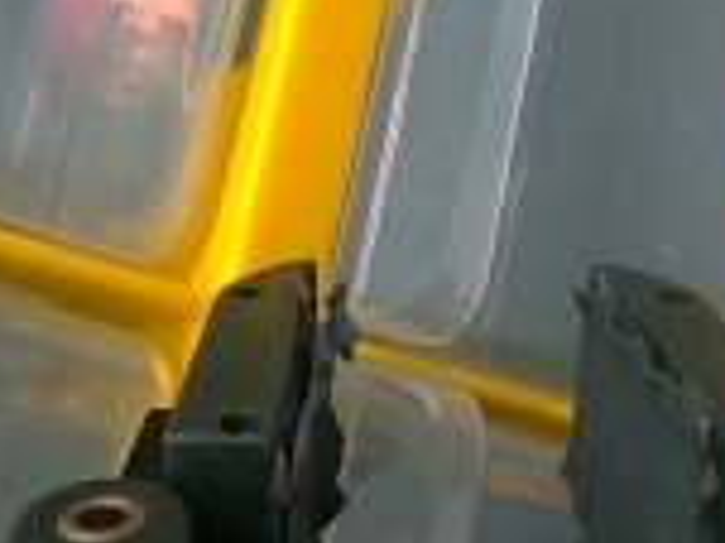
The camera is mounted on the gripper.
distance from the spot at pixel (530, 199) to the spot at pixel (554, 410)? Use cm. about 3.0 cm
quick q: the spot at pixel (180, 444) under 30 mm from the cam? nope
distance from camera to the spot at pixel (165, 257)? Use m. about 0.108 m
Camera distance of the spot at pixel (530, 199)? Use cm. about 13.5 cm
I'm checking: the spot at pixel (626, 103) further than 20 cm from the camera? nope
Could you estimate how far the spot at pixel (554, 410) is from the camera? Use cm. about 11.7 cm
